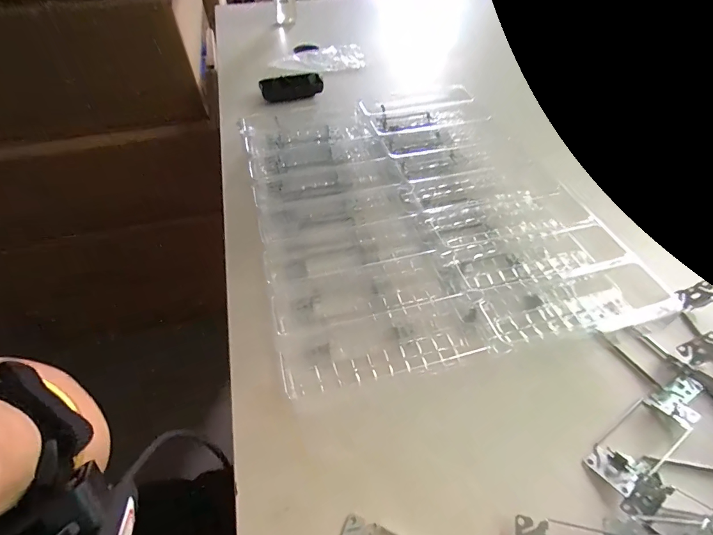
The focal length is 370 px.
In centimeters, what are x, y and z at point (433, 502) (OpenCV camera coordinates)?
(5.7, 17.4, 27.2)

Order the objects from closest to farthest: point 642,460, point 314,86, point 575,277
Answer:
point 642,460 → point 575,277 → point 314,86

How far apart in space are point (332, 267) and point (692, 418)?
1.111 feet

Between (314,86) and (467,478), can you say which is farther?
(314,86)

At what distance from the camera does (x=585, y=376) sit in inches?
12.29

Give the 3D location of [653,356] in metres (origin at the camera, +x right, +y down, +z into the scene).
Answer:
(0.273, 0.082, 0.336)

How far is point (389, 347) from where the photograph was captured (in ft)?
1.076

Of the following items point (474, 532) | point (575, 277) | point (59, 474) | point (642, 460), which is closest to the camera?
point (59, 474)

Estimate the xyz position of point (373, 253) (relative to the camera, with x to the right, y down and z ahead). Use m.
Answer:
(0.018, -0.015, 0.392)

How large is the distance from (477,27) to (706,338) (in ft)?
5.270

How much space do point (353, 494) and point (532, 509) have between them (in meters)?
0.132

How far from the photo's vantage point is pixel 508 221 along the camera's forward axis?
40.9 centimetres

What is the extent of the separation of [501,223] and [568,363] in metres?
0.162

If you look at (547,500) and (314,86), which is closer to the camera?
(547,500)

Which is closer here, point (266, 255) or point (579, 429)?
point (579, 429)

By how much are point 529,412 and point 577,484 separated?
58mm

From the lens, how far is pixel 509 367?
313 mm

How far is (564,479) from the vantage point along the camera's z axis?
0.281m

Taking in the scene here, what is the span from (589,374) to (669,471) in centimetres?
8.5

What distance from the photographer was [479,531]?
0.260m

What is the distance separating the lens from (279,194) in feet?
1.431

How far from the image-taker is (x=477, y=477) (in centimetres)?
28.0

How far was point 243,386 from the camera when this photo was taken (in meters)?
0.320
